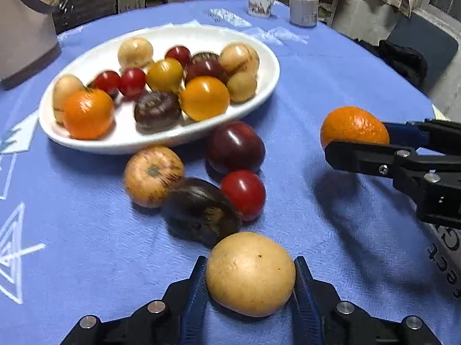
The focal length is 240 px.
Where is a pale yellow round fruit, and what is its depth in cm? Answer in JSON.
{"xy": [251, 273], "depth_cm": 9.9}
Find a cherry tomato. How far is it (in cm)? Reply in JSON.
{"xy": [243, 194], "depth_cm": 13.4}
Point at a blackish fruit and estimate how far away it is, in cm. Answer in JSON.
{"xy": [201, 212], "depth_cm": 11.3}
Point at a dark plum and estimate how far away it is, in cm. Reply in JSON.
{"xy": [235, 147], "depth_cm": 14.5}
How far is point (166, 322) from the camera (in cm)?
7.1
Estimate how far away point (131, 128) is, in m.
0.18
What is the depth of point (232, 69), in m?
0.20
